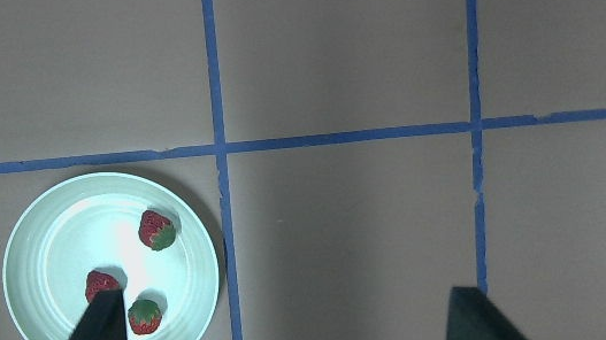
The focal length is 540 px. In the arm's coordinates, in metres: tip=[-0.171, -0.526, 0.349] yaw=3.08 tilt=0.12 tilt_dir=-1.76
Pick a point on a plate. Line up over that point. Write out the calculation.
Plate: at (78, 230)
Where the gripper would land: (263, 184)
Error right in the picture ≈ -0.174 m
Error up in the picture ≈ -0.041 m
Picture right, in the arm's axes = (cos(yaw), sin(yaw)) = (cos(3.08), sin(3.08)) = (-0.998, 0.062)
Picture up, in the arm's axes = (-sin(yaw), cos(yaw)) = (-0.062, -0.998)
Move = error right × picture right + error up × picture up = -0.174 × (-0.998, 0.062) + (-0.041) × (-0.062, -0.998) = (0.176, 0.030) m
Goal = tip + move = (-0.171, -0.526) + (0.176, 0.030) = (0.005, -0.496) m
Distance to move = √(0.176² + 0.030²) = 0.179 m
Lined up before moving (within 0.02 m)? 0.179 ≥ 0.02, so no
